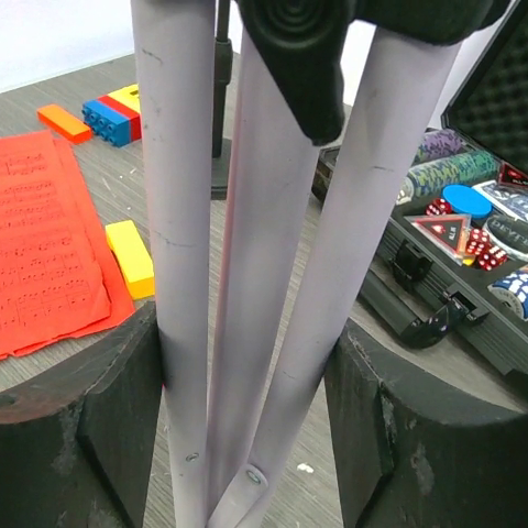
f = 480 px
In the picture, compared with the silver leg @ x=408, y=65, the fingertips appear lower.
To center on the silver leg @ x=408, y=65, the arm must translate right.
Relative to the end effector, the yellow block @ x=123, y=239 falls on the left.
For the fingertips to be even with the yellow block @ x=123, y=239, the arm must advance 0.207 metres.
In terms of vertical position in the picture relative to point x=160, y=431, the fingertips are further up.
